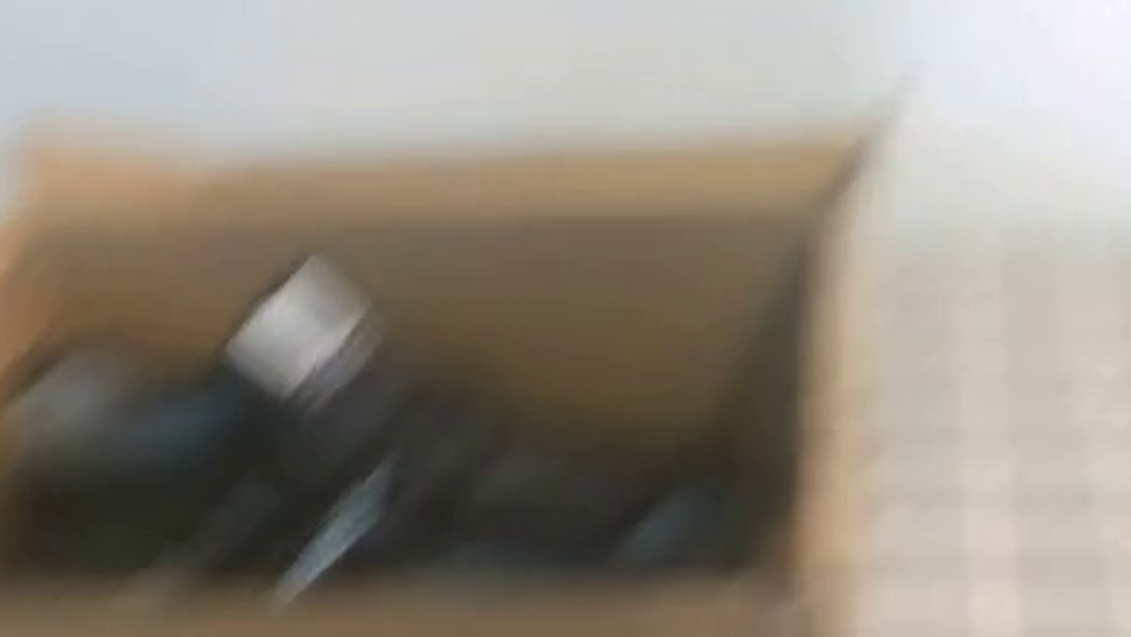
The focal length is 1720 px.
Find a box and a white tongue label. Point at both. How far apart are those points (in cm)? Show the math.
Box: pixel (655, 296), depth ~ 64.7 cm
White tongue label: pixel (305, 331), depth ~ 58.9 cm
Difference across the image ~ 12.0 cm
Depth difference = 64.7 - 58.9 = 5.8 cm
Straight-line distance = sqrt(difference across the image**2 + depth difference**2) = sqrt(12.0**2 + 5.8**2) = 13.3 cm
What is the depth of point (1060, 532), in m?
0.624
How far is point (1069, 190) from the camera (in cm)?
82.7
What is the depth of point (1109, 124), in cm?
80.9
